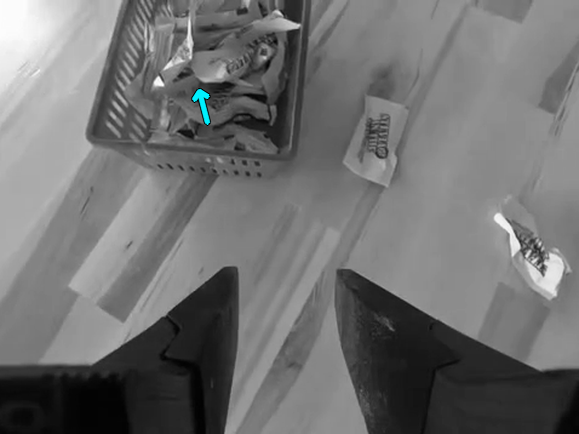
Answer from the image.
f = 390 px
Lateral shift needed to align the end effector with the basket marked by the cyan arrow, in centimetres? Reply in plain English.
About 4.7 cm to the left, I think.
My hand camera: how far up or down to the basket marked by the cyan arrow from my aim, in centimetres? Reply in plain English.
Roughly 4.8 cm up.
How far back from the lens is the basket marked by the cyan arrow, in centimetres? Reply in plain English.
Maybe 24.6 cm.
